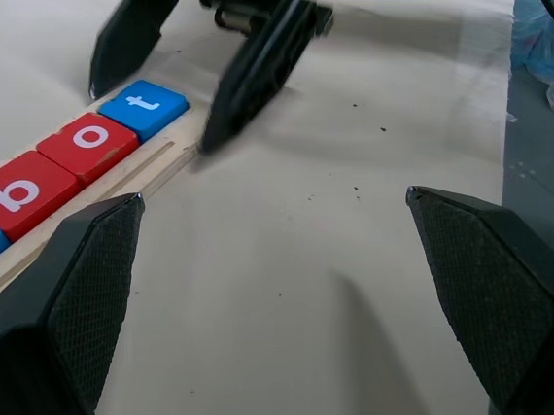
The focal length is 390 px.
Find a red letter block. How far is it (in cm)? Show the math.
Position in the image: (92, 143)
Opposite edges: (61, 166), (117, 124)
Size in pixels = √((117 - 61)² + (166 - 124)²) = 70 px
Actual size ≈ 3.0 cm
Depth = focal length · actual size / size in pixels = 390 · 3.0 / 70 = 16.7 cm
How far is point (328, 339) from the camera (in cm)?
11.3
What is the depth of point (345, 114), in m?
0.191
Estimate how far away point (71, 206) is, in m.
0.143
